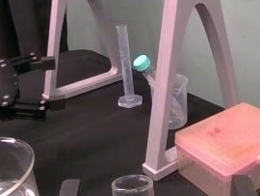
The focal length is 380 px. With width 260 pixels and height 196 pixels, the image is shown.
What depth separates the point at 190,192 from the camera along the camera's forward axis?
434 millimetres

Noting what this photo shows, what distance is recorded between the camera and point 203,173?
0.417m

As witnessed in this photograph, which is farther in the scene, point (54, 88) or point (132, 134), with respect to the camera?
point (54, 88)

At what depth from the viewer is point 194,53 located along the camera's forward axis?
99.3cm

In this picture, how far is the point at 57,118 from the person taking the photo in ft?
2.032

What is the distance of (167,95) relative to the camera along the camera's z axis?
426 millimetres

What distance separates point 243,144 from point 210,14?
0.487 feet

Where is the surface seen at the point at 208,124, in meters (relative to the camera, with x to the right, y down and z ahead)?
(0.093, 0.030, 0.452)

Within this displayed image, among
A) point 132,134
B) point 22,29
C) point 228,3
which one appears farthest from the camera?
point 22,29

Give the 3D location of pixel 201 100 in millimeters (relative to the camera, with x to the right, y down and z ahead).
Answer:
(117, 4, 623)

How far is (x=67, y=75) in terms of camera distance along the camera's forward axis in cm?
77.9

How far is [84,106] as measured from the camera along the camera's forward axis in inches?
25.56

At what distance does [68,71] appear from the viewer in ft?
2.626

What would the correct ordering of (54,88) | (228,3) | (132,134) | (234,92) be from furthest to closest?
(228,3)
(54,88)
(132,134)
(234,92)

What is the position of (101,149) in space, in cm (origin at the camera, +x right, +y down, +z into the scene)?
(-3.9, 6.8, 52.9)

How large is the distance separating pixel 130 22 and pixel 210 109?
0.719m

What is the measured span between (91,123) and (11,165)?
25.9 centimetres

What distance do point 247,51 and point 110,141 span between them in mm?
465

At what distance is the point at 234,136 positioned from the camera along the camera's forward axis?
42.4 centimetres

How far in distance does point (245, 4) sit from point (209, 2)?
1.438ft

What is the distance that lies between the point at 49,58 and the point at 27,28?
525 millimetres

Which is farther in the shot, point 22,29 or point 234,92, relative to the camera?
point 22,29

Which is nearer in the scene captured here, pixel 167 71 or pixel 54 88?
pixel 167 71
